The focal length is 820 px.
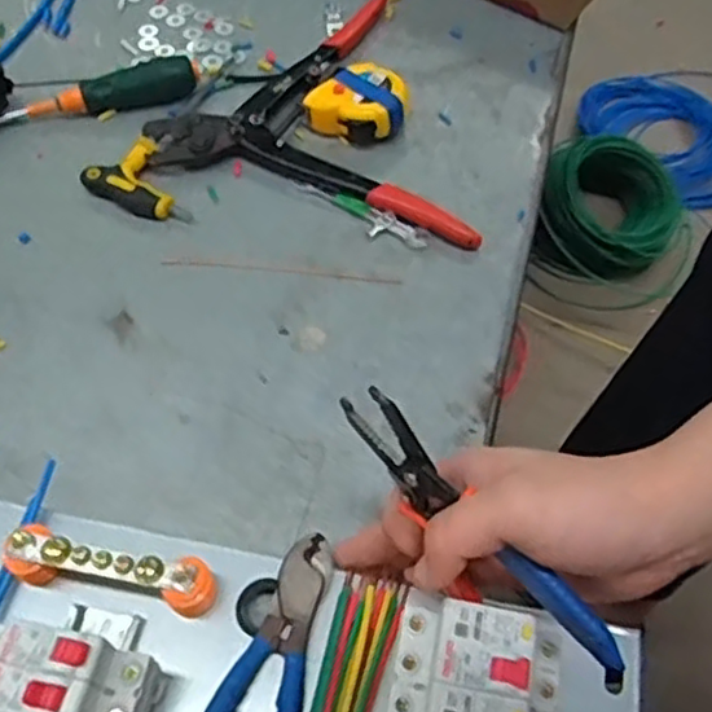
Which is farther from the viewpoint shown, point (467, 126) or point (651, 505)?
point (467, 126)

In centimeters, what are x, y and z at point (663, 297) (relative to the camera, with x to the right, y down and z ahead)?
(41.4, -7.9, 108.0)

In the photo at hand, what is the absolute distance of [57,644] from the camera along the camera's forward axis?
37.6 cm

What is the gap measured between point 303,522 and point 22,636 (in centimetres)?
16.2

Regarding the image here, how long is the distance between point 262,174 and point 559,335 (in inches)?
22.99

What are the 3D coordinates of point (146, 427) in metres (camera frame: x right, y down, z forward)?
(-0.128, 0.043, 0.522)

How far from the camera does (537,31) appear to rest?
0.746 metres

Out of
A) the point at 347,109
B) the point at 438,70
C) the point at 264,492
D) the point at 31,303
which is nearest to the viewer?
the point at 264,492

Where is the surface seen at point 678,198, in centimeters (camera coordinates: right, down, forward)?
(49.0, -23.7, 120.3)

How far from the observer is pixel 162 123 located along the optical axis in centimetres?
64.3

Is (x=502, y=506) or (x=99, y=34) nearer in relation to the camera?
(x=502, y=506)

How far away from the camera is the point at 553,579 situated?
1.183 ft

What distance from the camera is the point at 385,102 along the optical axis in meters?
0.637

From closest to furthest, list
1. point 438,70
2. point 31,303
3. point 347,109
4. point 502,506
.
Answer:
1. point 502,506
2. point 31,303
3. point 347,109
4. point 438,70

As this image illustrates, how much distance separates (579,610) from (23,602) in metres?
0.282

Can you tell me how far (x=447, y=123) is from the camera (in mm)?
675

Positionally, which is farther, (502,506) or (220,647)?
(220,647)

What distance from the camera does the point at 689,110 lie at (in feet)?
4.532

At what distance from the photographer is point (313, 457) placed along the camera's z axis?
515 millimetres

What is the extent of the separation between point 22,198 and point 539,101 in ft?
1.405

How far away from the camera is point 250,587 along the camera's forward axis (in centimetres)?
46.2

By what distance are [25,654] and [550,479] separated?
0.779 feet

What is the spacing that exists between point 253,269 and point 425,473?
0.257m
